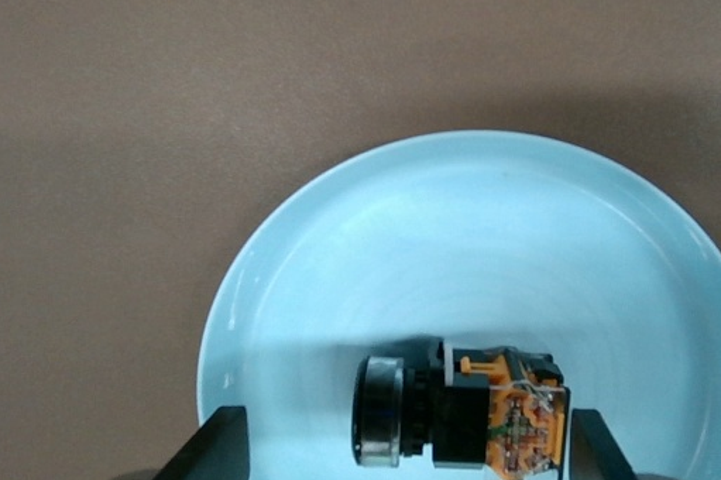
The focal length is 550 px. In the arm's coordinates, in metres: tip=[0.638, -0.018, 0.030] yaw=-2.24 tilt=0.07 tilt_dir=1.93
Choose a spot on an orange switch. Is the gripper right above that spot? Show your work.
Orange switch: pixel (467, 424)
Spot straight below the gripper: (410, 430)
Offset right in the image ≈ 0.017 m
Offset up in the image ≈ 0.002 m
Image right, in the arm's axes = (cos(yaw), sin(yaw)) = (cos(-2.24), sin(-2.24)) = (-0.620, -0.784)
Image up, in the arm's axes = (-sin(yaw), cos(yaw)) = (0.784, -0.620)
Move = offset right × image right + offset up × image up = 0.017 × (-0.620, -0.784) + 0.002 × (0.784, -0.620) = (-0.009, -0.015) m
Goal = tip + move = (0.638, -0.018) + (-0.009, -0.015) = (0.629, -0.033) m
Length of the move = √((-0.009)² + (-0.015)²) = 0.017 m
Lined up (within 0.02 m)? 0.017 < 0.02, so yes
